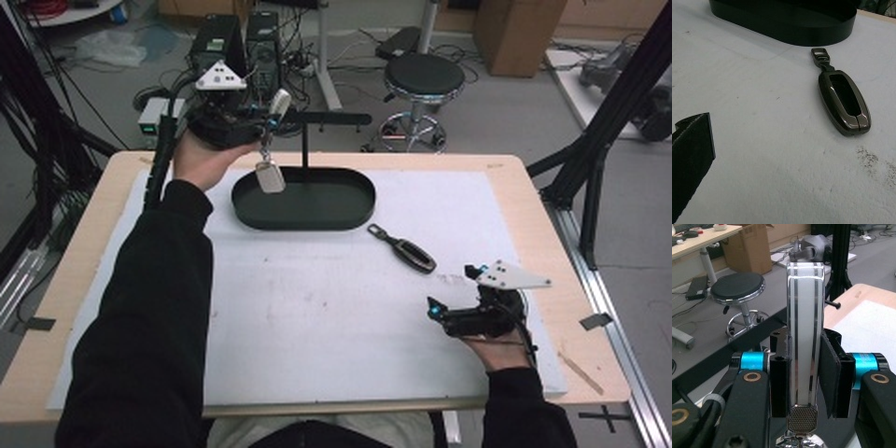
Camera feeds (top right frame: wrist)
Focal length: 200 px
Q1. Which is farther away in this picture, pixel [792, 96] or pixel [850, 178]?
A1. pixel [792, 96]

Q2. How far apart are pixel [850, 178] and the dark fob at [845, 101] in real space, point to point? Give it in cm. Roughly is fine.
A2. 7

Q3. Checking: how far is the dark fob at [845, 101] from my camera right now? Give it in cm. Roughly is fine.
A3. 19

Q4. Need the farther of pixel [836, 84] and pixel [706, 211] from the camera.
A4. pixel [836, 84]

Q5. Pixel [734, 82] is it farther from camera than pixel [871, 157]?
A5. yes

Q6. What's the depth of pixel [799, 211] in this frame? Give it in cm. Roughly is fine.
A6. 14

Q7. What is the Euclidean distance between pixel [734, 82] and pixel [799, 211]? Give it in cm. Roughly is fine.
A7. 16

